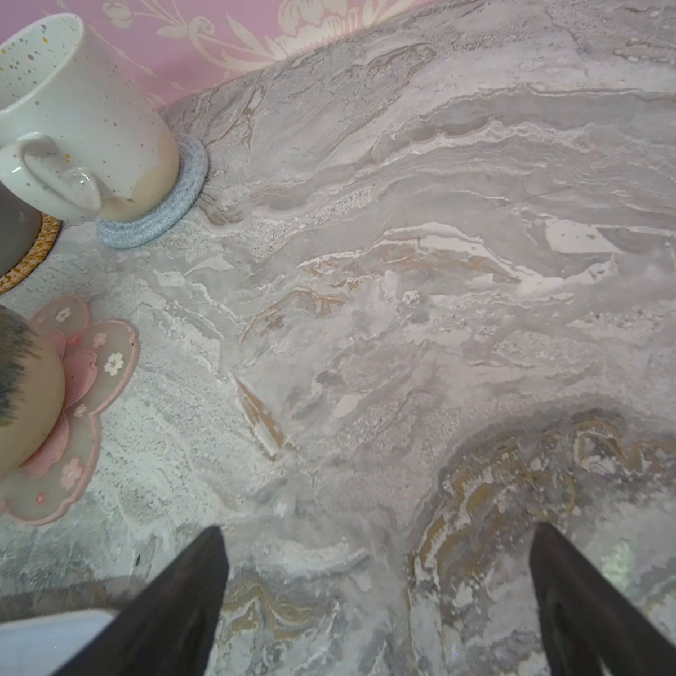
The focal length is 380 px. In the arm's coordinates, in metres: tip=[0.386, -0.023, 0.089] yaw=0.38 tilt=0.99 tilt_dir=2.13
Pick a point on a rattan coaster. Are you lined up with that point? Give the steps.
Rattan coaster: pixel (30, 263)
Where the gripper would land if lowered straight down: (419, 548)
Offset right in the image ≈ -0.311 m
Offset up in the image ≈ 0.198 m
Image right, in the arm's axes = (cos(yaw), sin(yaw)) = (cos(0.38), sin(0.38)) = (0.929, 0.371)
Image up, in the arm's axes = (-sin(yaw), cos(yaw)) = (-0.371, 0.929)
Move = offset right * image right + offset up * image up = -0.311 * (0.929, 0.371) + 0.198 * (-0.371, 0.929) = (-0.362, 0.069) m
Target = tip + move = (0.386, -0.023) + (-0.362, 0.069) = (0.024, 0.046) m
Distance to move = sqrt((-0.362)^2 + 0.069^2) = 0.369 m
Lined up (within 0.02 m)? 0.369 >= 0.02, so no
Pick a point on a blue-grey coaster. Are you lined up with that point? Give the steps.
Blue-grey coaster: pixel (165, 216)
Where the gripper would land if lowered straight down: (419, 548)
Offset right in the image ≈ -0.177 m
Offset up in the image ≈ 0.210 m
Image right, in the arm's axes = (cos(yaw), sin(yaw)) = (cos(0.38), sin(0.38)) = (0.929, 0.371)
Image up, in the arm's axes = (-sin(yaw), cos(yaw)) = (-0.371, 0.929)
Move = offset right * image right + offset up * image up = -0.177 * (0.929, 0.371) + 0.210 * (-0.371, 0.929) = (-0.242, 0.129) m
Target = tip + move = (0.386, -0.023) + (-0.242, 0.129) = (0.144, 0.106) m
Distance to move = sqrt((-0.242)^2 + 0.129^2) = 0.274 m
Lined up (within 0.02 m)? 0.274 >= 0.02, so no
